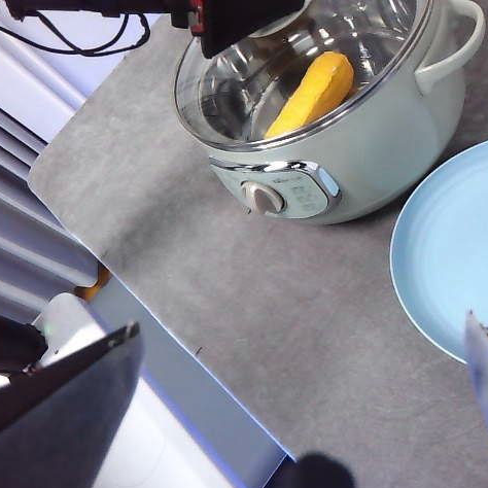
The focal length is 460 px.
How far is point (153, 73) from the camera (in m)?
0.75
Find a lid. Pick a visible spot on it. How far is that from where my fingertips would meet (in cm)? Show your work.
Where the fingertips would meet: at (307, 335), depth ~ 13.4 cm
Lid: at (232, 95), depth ~ 47.2 cm
Ahead = object depth - fingertip depth = 47.2 - 13.4 = 33.8 cm
Right of the fingertips ~ -7.7 cm
Down from the fingertips ~ -17.9 cm
Total distance = sqrt(ahead**2 + right**2 + down**2) = sqrt(33.8**2 + (-7.7)**2 + (-17.9)**2) = 39.0 cm
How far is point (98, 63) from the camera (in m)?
1.37
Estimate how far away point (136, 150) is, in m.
0.67
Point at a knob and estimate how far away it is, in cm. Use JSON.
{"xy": [264, 200], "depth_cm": 39.1}
